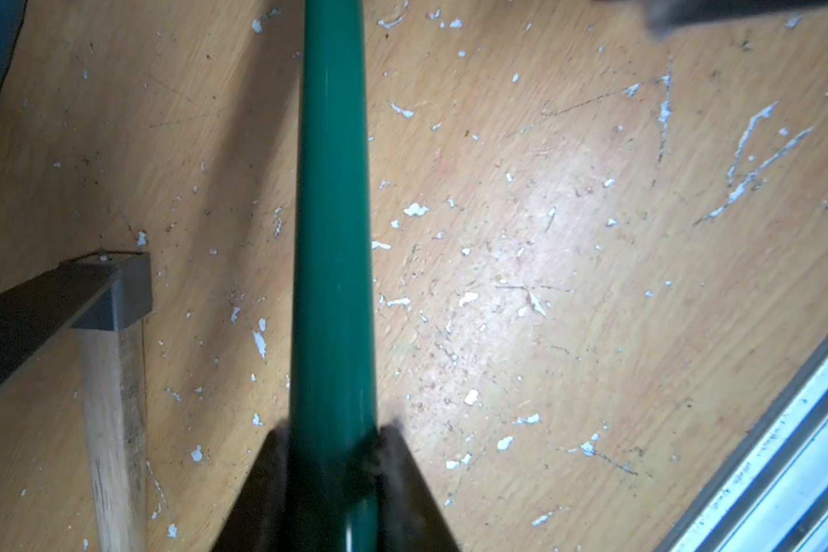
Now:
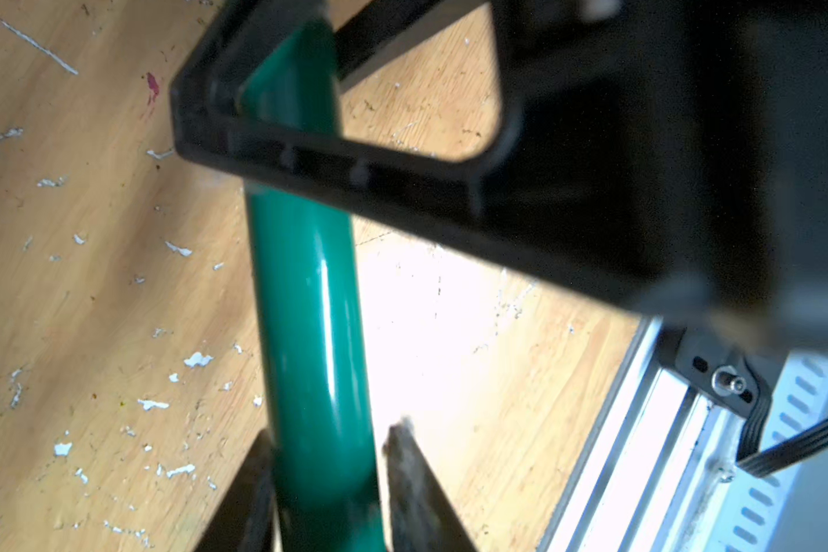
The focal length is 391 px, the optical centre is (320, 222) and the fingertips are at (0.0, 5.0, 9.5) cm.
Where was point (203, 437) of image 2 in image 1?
[417, 277]
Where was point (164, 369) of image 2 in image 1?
[387, 216]
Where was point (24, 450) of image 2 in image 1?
[283, 270]
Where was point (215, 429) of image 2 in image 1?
[428, 271]
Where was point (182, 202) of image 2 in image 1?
[406, 68]
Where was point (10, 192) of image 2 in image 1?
[272, 62]
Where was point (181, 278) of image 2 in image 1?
[404, 137]
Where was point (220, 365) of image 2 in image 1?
[434, 216]
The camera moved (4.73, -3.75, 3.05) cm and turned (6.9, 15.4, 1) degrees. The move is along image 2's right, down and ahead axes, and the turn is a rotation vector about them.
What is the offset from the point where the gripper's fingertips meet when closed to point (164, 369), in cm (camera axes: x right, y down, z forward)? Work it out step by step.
Match in image 1: (387, 216)
Lens distortion: small
With the camera's turn undone = (387, 216) rotated by (-6.9, -15.4, -1) degrees = (281, 263)
Shift in x = 281 - 164 = 117 px
Pixels from centre = 281 - 320 = -39 px
Depth = (focal length · move right - pixels from centre · move ahead) / shift = (391 · 4.73 - (-39) · 3.05) / 117 = (1849.43 - (-118.95)) / 117 = 1968.38 / 117 = 16.8 cm
Right of the camera ≈ -6.7 cm
Down from the camera ≈ 6.0 cm
Offset = (right, down, depth) - fingertips = (-6.7, 6.0, 16.8) - (0.0, 5.0, 9.5) = (-6.7, 1.0, 7.3) cm
Would closing now pinch that exact spot? no
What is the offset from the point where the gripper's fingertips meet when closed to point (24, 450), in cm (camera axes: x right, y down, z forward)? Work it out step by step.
Match in image 1: (283, 270)
Lens distortion: small
With the camera's turn undone = (283, 270) rotated by (-6.9, -15.4, -1) degrees = (170, 326)
Shift in x = 170 - 24 = 146 px
Pixels from centre = 170 - 320 = -150 px
Depth = (focal length · move right - pixels from centre · move ahead) / shift = (391 · 4.73 - (-150) · 3.05) / 146 = (1849.43 - (-457.5)) / 146 = 2306.93 / 146 = 15.8 cm
Right of the camera ≈ -12.1 cm
Down from the camera ≈ 8.7 cm
Offset = (right, down, depth) - fingertips = (-12.1, 8.7, 15.8) - (0.0, 5.0, 9.5) = (-12.1, 3.7, 6.3) cm
Would closing now pinch that exact spot? no
